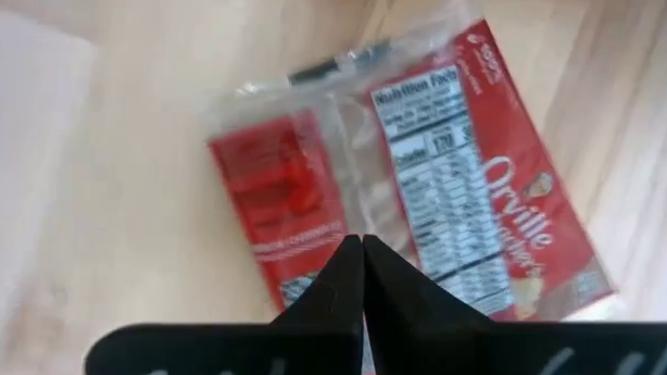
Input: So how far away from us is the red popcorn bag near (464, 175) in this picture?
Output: 14.7 centimeters
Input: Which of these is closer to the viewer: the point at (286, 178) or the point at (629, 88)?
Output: The point at (286, 178)
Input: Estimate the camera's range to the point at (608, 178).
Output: 19.9 centimeters
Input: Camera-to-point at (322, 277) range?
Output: 7.6 centimeters
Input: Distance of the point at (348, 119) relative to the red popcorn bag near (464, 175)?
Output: 5.5 centimeters
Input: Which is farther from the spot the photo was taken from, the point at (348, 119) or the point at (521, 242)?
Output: The point at (521, 242)
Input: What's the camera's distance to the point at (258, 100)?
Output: 13.6 centimeters
